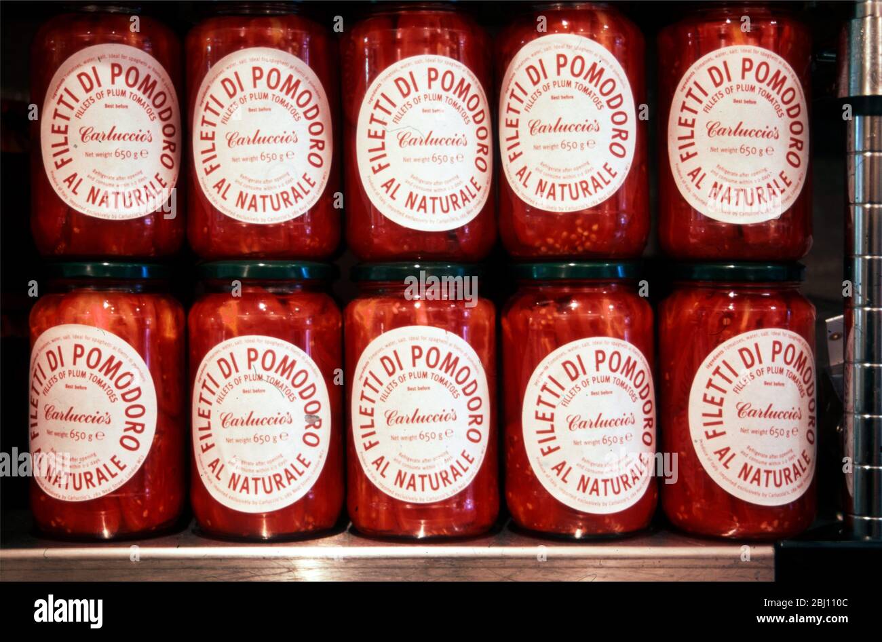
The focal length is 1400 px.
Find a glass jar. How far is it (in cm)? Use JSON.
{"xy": [265, 401], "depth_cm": 79.3}
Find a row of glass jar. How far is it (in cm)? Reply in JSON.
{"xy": [422, 404], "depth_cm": 78.9}
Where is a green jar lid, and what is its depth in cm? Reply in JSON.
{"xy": [738, 271], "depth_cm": 79.7}
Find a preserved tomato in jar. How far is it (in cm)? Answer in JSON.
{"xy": [108, 403], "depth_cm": 79.7}
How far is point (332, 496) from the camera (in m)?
0.812
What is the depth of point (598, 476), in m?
0.790
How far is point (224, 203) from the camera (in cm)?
79.9
